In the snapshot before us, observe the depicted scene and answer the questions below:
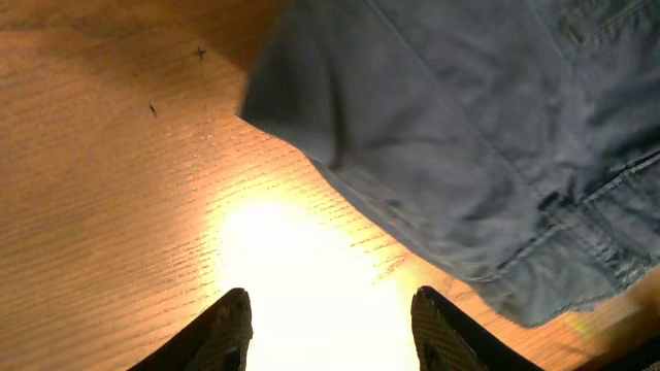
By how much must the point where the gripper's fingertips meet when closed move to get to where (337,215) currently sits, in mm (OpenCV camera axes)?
(4, -15, 116)

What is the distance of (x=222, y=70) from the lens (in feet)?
0.570

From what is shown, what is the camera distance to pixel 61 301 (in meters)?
0.182

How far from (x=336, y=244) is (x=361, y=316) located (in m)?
0.061

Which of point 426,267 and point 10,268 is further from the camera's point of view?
point 426,267

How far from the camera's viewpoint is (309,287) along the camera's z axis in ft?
0.719

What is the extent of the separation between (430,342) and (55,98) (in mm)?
191

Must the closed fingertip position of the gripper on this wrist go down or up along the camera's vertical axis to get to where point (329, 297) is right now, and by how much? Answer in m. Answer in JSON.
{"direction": "down", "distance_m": 0.041}

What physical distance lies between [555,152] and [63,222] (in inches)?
10.98

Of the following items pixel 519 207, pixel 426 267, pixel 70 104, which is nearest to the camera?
pixel 70 104

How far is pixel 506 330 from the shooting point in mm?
277

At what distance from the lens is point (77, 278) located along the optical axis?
181mm

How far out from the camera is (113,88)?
0.535 feet

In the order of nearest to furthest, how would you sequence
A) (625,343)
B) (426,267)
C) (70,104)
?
(70,104), (426,267), (625,343)

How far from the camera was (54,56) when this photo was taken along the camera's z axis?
154mm

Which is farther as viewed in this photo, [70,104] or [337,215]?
[337,215]

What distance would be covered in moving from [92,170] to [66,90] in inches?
1.57

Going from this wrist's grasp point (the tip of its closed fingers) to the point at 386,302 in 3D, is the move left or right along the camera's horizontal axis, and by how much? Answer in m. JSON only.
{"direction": "right", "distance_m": 0.039}

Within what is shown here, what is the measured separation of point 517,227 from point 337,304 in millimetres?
124

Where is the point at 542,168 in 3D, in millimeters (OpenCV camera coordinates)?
(126, -10, 199)

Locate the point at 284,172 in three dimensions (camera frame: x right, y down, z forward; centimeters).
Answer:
(-2.8, -0.8, 19.6)

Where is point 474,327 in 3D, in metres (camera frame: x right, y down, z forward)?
(0.029, 0.029, 0.068)

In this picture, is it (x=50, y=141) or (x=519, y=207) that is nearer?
(x=50, y=141)

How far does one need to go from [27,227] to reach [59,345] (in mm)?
72

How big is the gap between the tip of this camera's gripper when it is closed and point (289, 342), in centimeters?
15.2

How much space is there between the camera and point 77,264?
179mm

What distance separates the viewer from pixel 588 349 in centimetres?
31.0
